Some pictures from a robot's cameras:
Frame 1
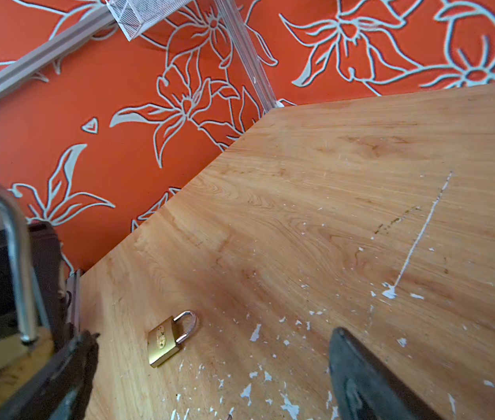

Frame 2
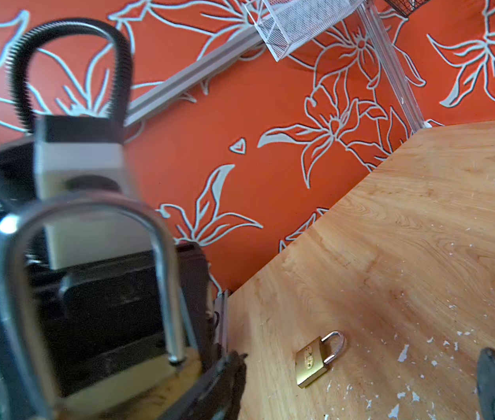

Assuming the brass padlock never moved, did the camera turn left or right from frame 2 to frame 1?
Right
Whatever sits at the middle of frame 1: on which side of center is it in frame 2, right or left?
Right
